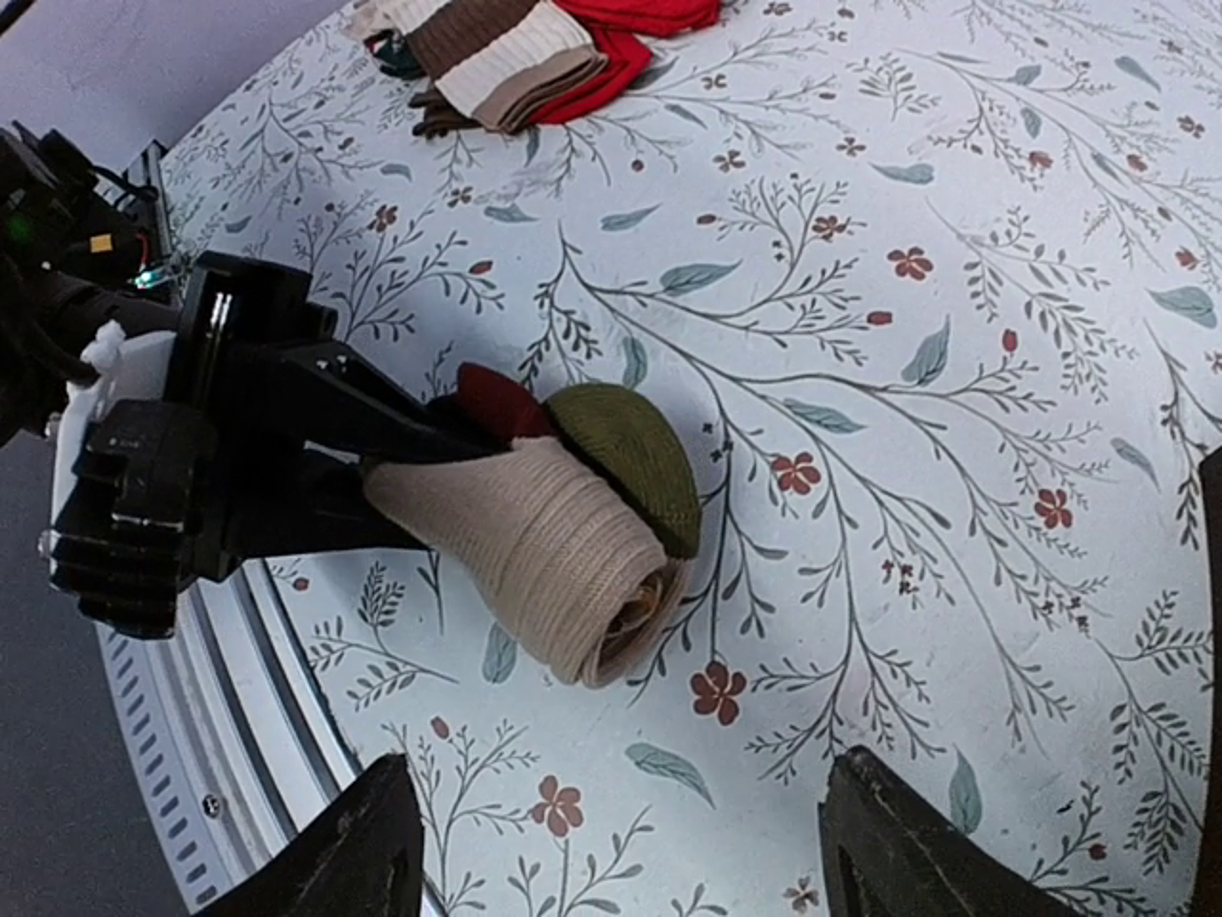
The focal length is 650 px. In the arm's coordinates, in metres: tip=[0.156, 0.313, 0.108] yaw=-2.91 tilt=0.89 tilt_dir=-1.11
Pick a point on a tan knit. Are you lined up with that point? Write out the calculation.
Tan knit: pixel (554, 549)
Where the gripper would land if it went straight down: (712, 756)
Error right in the image: about -0.029 m
Error up in the image: about 0.054 m
Image right, in the arm's axes = (cos(yaw), sin(yaw)) = (cos(-2.91), sin(-2.91)) = (-0.973, -0.230)
Image up, in the arm's axes = (-sin(yaw), cos(yaw)) = (0.230, -0.973)
Move = error right * image right + error up * image up = -0.029 * (-0.973, -0.230) + 0.054 * (0.230, -0.973) = (0.041, -0.046) m
Target = tip + move = (0.156, 0.313) + (0.041, -0.046) = (0.197, 0.267) m
Distance to move = sqrt(0.041^2 + (-0.046)^2) = 0.062 m
Lined up (within 0.02 m)? 0.062 >= 0.02, so no
